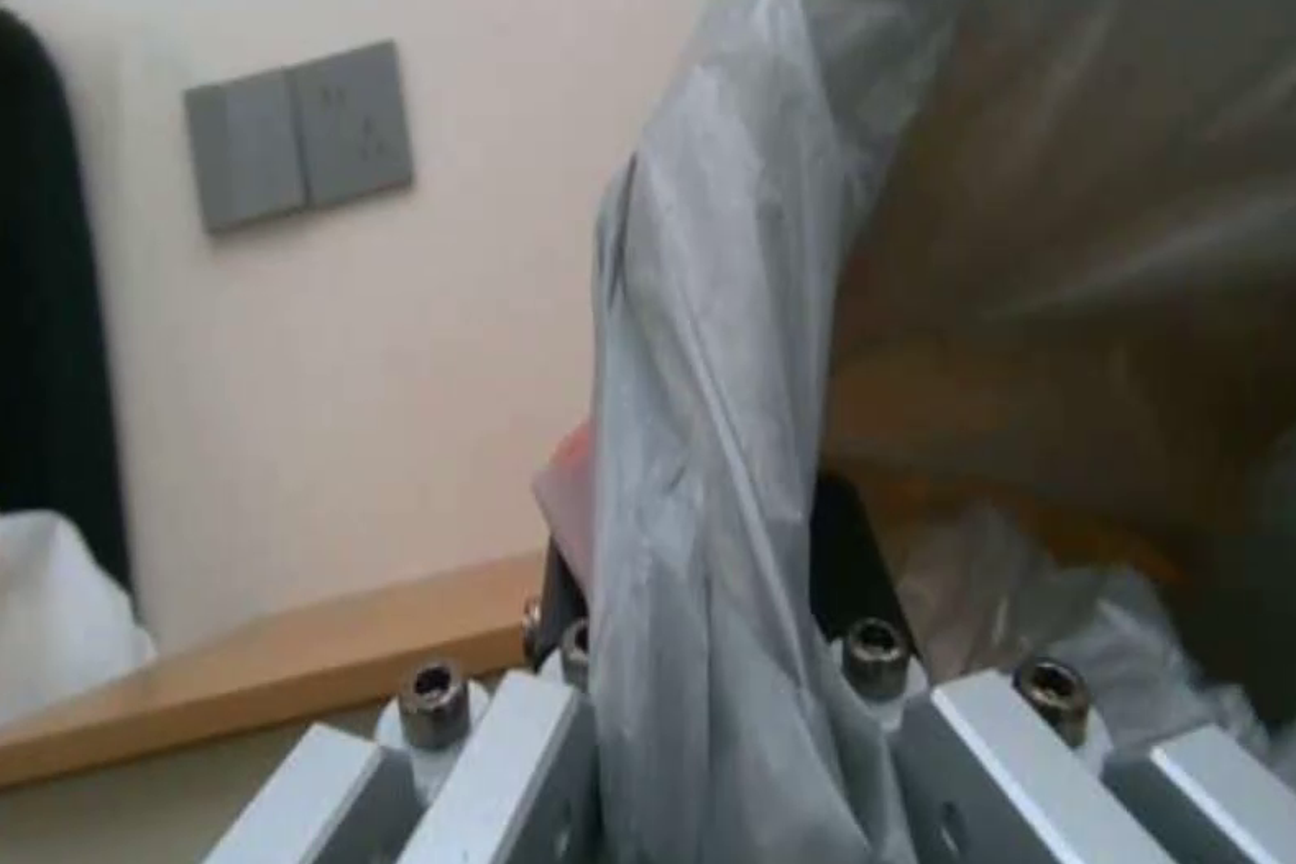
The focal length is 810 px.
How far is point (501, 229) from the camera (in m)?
0.645
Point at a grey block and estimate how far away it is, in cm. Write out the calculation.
Pixel: (349, 92)
Endpoints: (299, 133), (403, 116)
Apparent span = √((403 - 299)² + (133 - 116)²) = 105 px
True span ≈ 8.3 cm
Depth = focal length · true span / apparent span = 810 · 8.3 / 105 = 64.0 cm
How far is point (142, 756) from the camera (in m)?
0.293
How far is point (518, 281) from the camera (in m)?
0.646
